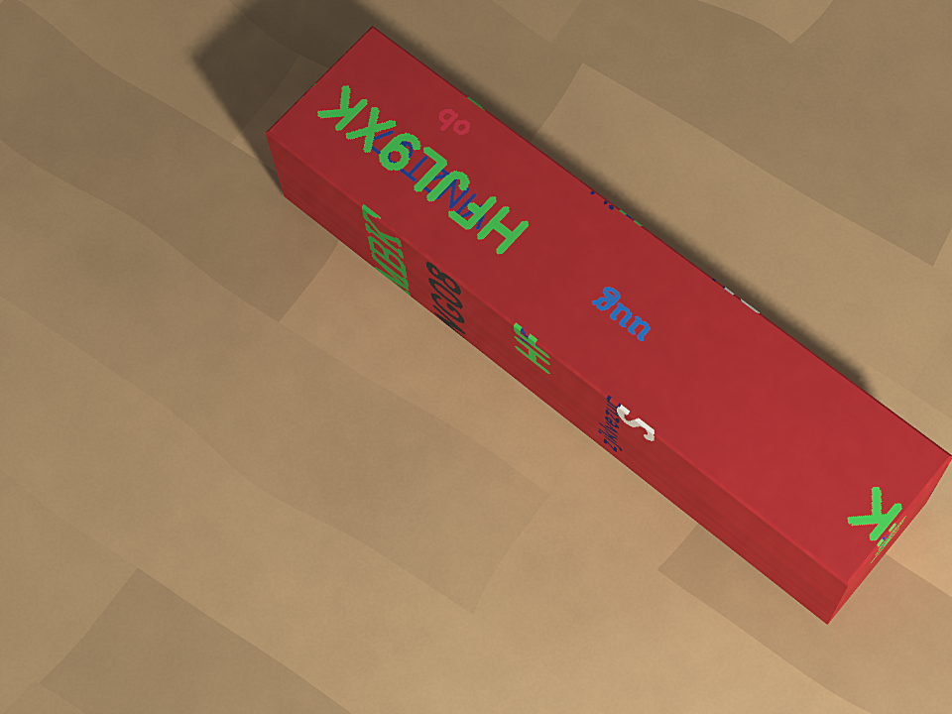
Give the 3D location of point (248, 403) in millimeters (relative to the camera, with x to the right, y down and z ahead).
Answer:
(-60, 12, 505)

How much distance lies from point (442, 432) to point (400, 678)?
6.5 centimetres

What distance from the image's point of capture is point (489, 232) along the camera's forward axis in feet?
1.57

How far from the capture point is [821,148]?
526mm

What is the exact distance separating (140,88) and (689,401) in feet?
0.62

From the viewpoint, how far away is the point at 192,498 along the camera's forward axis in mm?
495

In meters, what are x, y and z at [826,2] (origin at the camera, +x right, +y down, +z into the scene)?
(0.099, -0.100, 0.543)

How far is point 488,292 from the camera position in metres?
0.47

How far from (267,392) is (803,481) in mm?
145

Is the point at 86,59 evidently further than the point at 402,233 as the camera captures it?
Yes

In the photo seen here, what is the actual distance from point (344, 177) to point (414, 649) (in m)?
0.12

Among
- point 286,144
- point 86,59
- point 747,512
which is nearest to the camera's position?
point 747,512

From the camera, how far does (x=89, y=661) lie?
0.48 meters

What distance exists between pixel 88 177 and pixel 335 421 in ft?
0.33

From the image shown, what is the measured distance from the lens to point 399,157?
487mm

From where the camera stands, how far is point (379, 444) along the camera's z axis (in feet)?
1.64

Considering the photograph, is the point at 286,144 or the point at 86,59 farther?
the point at 86,59

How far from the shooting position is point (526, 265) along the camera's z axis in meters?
0.47

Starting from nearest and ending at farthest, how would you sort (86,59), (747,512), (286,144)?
(747,512), (286,144), (86,59)

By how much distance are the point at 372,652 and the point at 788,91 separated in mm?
193

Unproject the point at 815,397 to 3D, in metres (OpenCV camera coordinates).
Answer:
(0.081, 0.010, 0.458)

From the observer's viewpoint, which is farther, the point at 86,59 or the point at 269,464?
the point at 86,59

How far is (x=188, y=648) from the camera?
481 mm
